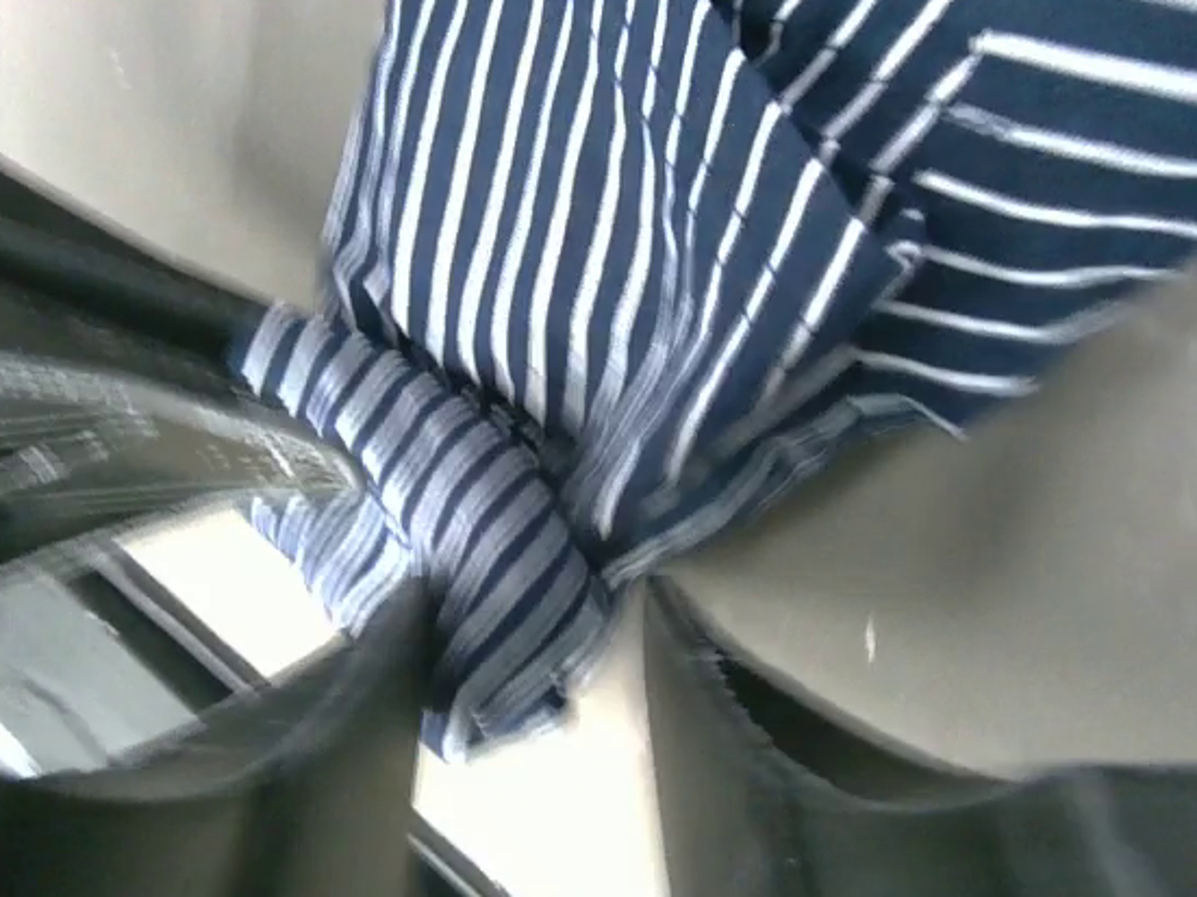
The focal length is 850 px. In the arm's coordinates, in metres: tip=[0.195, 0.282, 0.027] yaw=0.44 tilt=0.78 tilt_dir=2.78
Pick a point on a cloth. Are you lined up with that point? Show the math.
Cloth: at (685, 222)
Going straight down, the gripper lands at: (597, 554)
Offset right in the picture ≈ 0.023 m
Offset up in the picture ≈ 0.063 m
Picture right, in the arm's axes = (cos(yaw), sin(yaw)) = (cos(0.44), sin(0.44)) = (0.905, 0.426)
Picture up, in the arm's axes = (-sin(yaw), cos(yaw)) = (-0.426, 0.905)
Move = offset right · picture right + offset up · picture up = 0.023 · (0.905, 0.426) + 0.063 · (-0.426, 0.905) = (-0.006, 0.067) m
New position = tip + move = (0.195, 0.282) + (-0.006, 0.067) = (0.189, 0.349) m
Length of the move = √((-0.006)² + 0.067²) = 0.067 m
Lined up (within 0.02 m)? 0.067 ≥ 0.02, so no
